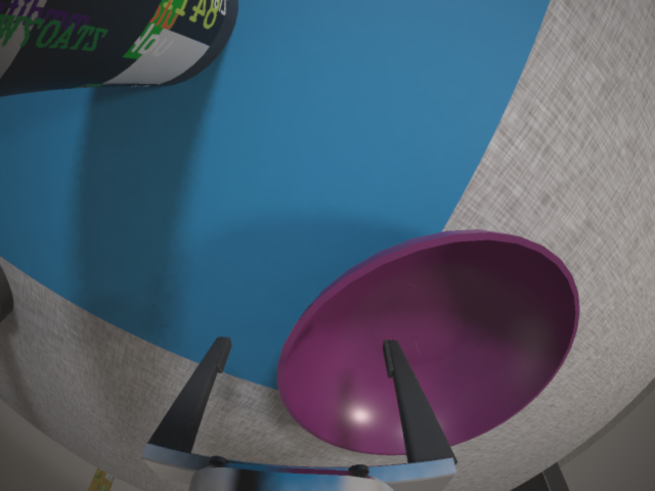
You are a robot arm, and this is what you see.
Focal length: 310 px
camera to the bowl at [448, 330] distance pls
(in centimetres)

17.5

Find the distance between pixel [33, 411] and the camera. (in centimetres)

29.3

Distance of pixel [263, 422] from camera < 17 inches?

Yes.

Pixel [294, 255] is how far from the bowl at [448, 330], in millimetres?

104

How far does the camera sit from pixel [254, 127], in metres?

0.130

